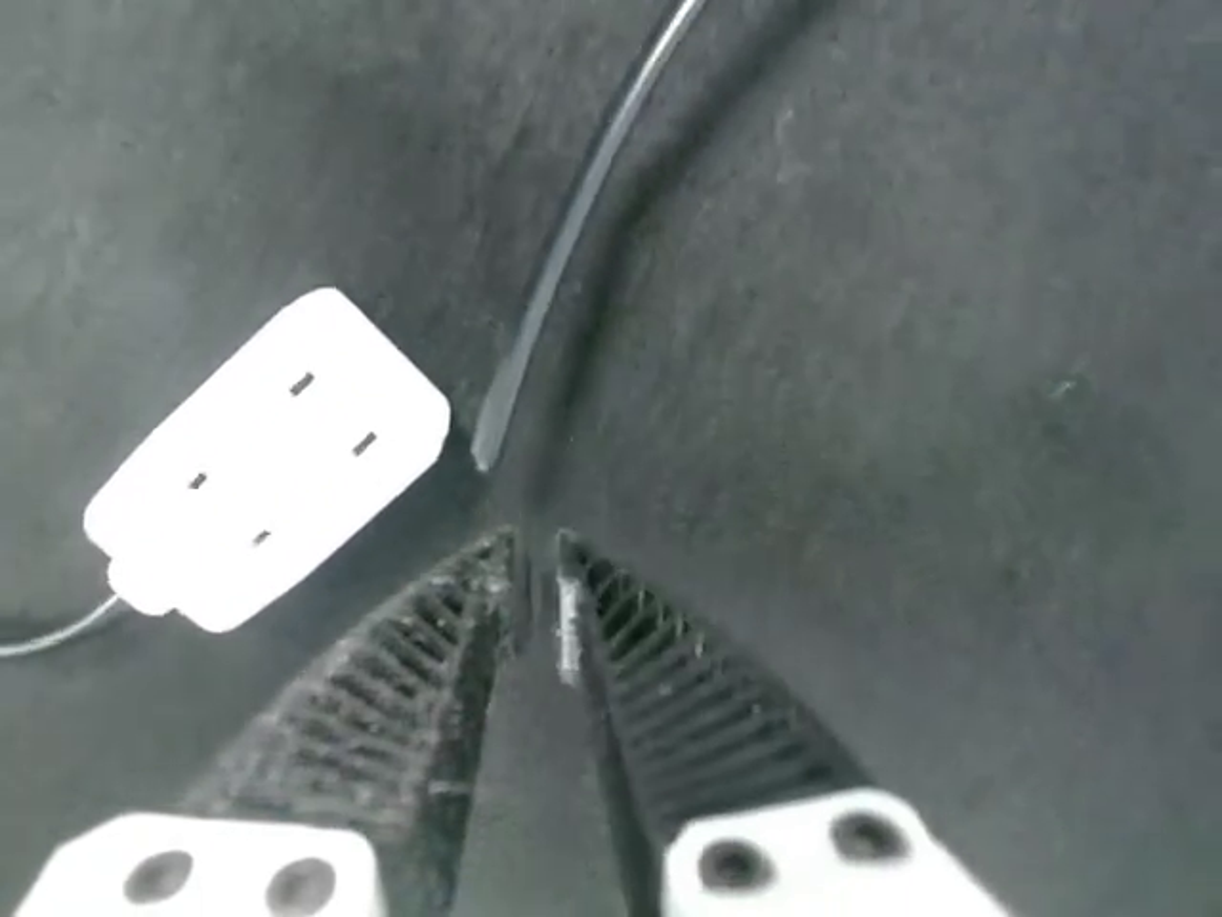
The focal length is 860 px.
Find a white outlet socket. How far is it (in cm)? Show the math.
Position in the image: (270, 461)
Endpoints: (128, 603), (396, 349)
Apparent span = sqrt((396 - 128)^2 + (603 - 349)^2) = 369 px
Real span: about 5.5 cm
Distance = focal length * real span / apparent span = 860 * 5.5 / 369 = 12.8 cm
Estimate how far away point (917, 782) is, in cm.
15.3
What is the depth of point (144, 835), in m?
0.073
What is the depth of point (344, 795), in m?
0.082
